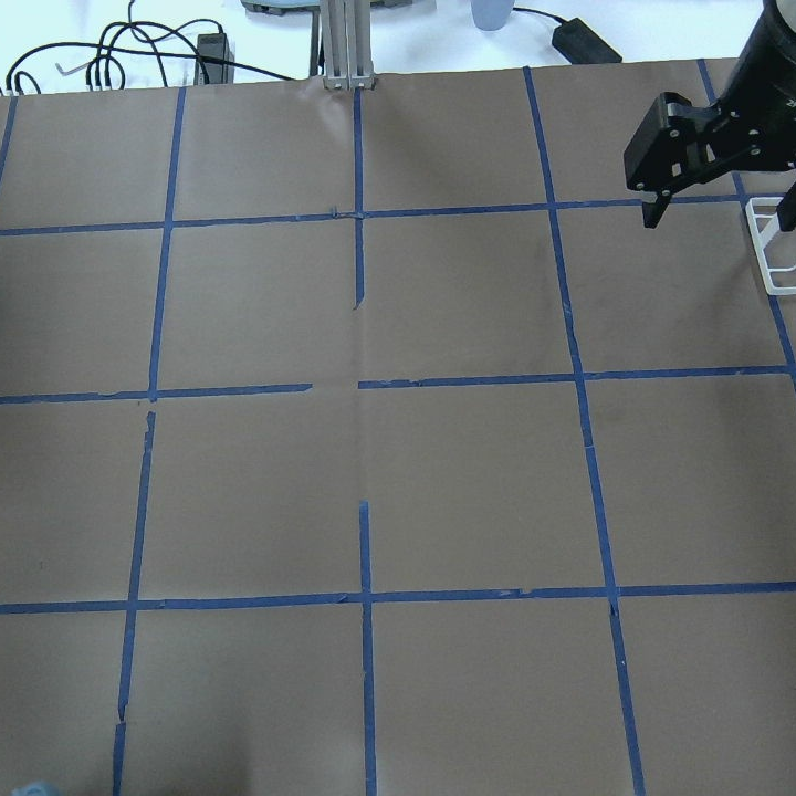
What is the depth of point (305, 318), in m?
0.922
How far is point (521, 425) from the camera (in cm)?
85.8
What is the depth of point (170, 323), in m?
0.935
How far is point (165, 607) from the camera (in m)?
0.794
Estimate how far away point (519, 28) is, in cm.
120.9
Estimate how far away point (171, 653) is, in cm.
77.3
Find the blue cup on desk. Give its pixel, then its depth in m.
(488, 14), 1.176 m
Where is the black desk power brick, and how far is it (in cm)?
(572, 38), 115.9 cm
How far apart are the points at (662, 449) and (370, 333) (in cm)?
34.7
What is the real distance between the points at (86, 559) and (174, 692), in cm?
17.0
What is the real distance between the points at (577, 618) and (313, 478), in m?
0.305
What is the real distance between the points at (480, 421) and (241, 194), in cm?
43.3
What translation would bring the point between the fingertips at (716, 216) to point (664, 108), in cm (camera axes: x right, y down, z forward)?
-7.2, -4.2, -8.6
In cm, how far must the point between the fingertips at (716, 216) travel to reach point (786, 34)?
16.2
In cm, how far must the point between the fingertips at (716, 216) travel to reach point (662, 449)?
35.5
